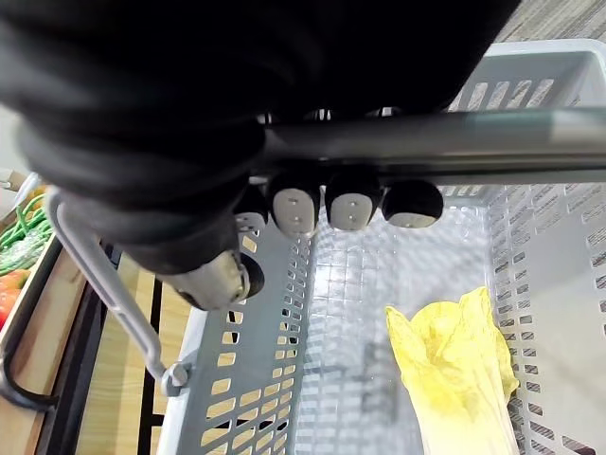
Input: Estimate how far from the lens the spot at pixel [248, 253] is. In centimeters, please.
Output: 21.6 centimeters
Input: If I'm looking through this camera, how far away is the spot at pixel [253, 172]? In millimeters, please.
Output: 91 millimeters
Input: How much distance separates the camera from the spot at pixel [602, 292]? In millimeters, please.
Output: 158 millimeters
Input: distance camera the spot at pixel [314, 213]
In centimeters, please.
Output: 9.1 centimeters
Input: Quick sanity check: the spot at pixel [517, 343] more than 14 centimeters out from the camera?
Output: yes
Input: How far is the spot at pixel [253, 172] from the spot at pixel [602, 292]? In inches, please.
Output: 8.1 inches
